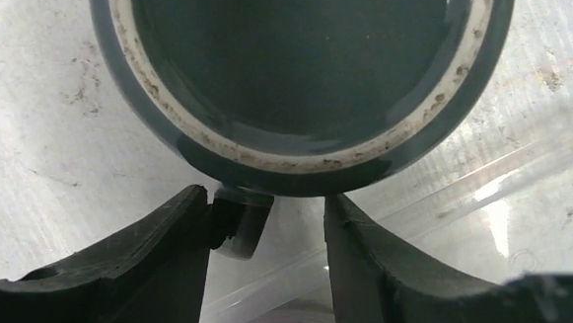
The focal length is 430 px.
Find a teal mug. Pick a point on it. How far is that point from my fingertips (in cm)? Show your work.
Where the fingertips would meet: pixel (265, 197), depth ≈ 14.9 cm
Teal mug: pixel (301, 24), depth ≈ 8.0 cm
Forward = object depth - fingertip depth = 8.0 - 14.9 = -6.9 cm
Right of the fingertips ≈ 0.9 cm
Down from the fingertips ≈ -4.0 cm
Straight-line distance = sqrt(forward^2 + right^2 + down^2) = sqrt((-6.9)^2 + 0.9^2 + (-4.0)^2) = 8.0 cm
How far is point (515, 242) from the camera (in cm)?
17.5
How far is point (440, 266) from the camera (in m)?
0.08
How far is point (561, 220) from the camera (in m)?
0.17
